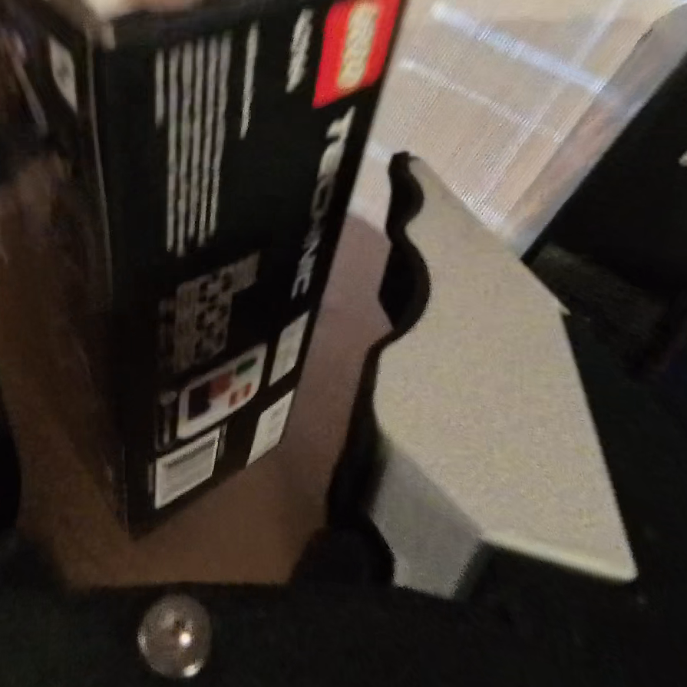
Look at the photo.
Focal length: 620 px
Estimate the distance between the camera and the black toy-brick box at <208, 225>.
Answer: Approx. 4.4 inches.
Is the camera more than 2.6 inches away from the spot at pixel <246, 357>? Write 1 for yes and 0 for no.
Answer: 1
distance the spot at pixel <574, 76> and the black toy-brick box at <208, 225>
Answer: Approx. 21.3 inches.
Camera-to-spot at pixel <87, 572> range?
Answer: Approx. 8.1 inches.
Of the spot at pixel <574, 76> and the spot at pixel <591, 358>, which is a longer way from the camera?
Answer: The spot at pixel <574, 76>.
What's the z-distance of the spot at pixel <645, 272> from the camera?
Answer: Approx. 13.0 inches.
